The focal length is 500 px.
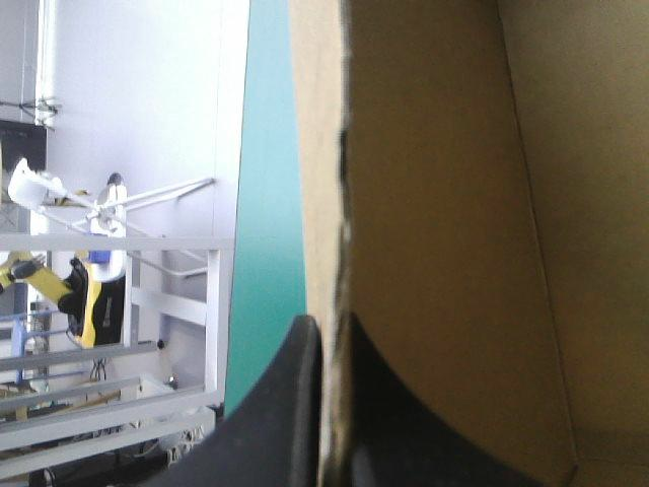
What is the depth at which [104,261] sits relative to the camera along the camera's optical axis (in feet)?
8.91

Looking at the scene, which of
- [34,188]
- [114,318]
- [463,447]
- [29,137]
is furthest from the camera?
[29,137]

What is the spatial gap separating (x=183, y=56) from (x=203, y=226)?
3.550 ft

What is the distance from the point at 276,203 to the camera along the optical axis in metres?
0.52

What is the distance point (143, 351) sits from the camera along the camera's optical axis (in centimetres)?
332.4

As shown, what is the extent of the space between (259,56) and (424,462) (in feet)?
1.82

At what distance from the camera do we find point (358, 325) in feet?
0.36

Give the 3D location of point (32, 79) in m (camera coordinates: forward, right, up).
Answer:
(5.362, -3.037, 1.468)

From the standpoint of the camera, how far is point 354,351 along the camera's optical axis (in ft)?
0.31

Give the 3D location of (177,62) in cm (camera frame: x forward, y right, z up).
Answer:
(311.4, -87.8, 96.3)

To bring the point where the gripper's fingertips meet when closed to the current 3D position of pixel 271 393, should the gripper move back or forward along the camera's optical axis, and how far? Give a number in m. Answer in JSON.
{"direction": "back", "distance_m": 0.037}

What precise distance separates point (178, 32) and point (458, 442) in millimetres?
3389

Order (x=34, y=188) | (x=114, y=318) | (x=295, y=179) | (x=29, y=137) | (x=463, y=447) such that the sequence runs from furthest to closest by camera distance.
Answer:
1. (x=29, y=137)
2. (x=114, y=318)
3. (x=34, y=188)
4. (x=295, y=179)
5. (x=463, y=447)

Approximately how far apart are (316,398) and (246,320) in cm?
48.8

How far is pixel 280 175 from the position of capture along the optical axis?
1.692 ft

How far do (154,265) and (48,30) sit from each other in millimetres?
3474

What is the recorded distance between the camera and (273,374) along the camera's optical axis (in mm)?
89

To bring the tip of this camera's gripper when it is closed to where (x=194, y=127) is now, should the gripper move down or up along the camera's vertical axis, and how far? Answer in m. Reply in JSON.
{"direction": "up", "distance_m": 0.562}

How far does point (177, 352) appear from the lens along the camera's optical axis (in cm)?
318.4

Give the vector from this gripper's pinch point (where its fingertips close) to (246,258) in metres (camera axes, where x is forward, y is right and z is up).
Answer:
(0.457, -0.086, -0.015)

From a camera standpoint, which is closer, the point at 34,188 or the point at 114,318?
the point at 34,188

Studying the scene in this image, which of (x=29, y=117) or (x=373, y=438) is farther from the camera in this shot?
(x=29, y=117)

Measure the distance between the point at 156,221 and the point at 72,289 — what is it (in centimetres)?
87.9

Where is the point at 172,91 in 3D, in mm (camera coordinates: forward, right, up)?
(3161, -924, 794)

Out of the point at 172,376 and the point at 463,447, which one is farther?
the point at 172,376

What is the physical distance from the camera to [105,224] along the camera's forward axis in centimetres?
272.3

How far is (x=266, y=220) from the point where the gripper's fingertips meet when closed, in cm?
42.2
